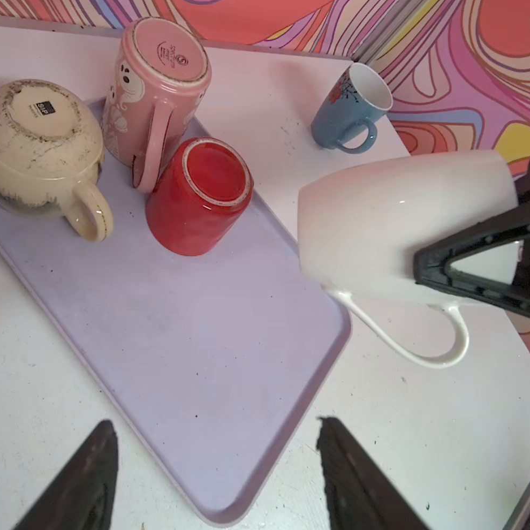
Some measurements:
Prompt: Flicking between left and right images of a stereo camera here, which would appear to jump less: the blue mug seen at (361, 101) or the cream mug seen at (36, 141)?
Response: The blue mug

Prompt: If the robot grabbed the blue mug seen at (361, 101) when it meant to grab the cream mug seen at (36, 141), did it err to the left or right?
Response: Right

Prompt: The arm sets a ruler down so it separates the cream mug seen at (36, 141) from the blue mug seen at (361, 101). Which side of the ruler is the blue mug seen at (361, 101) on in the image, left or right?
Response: Right

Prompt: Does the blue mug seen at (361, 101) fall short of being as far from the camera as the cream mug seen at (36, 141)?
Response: No

